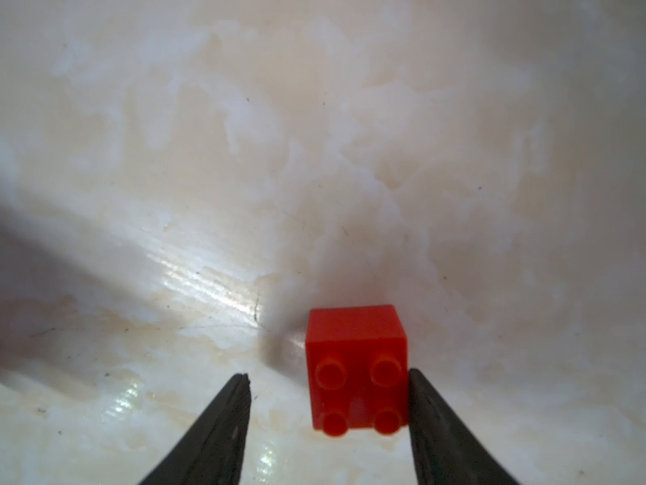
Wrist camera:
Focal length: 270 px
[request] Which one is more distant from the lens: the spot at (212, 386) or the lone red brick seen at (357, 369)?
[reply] The spot at (212, 386) is deeper.
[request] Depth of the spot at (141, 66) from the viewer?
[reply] The depth is 8.9 centimeters.
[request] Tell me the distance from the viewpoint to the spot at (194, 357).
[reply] Roughly 11.1 centimeters.
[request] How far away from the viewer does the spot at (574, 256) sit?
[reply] Its depth is about 9.7 centimeters.
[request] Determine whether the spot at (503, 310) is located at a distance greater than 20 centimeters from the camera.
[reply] No.
